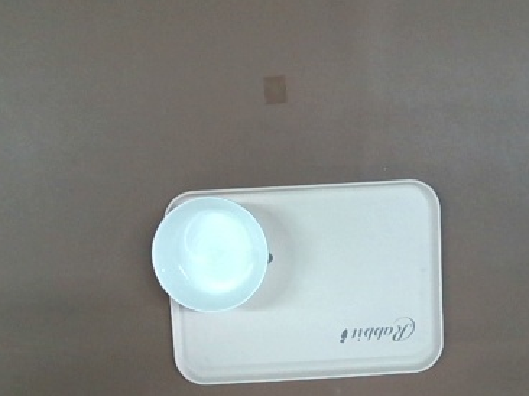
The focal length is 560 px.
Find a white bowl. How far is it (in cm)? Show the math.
Position in the image: (210, 252)
Endpoints: (152, 254), (268, 254)
Apparent size = 268 - 152 = 116 px
Real size ≈ 12.0 cm
Distance from the camera = focal length * real size / apparent size = 560 * 12.0 / 116 = 57.9 cm
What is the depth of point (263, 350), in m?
0.643
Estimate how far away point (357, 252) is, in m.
0.632
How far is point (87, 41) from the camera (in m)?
0.603
